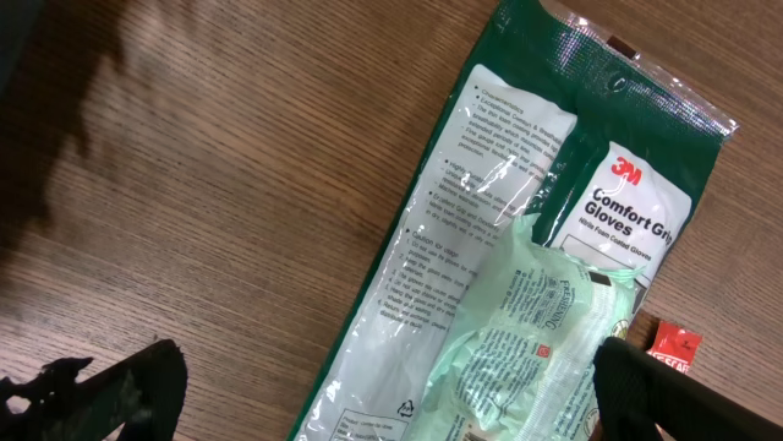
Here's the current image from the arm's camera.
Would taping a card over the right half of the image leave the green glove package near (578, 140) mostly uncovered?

no

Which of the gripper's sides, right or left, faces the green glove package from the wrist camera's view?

right

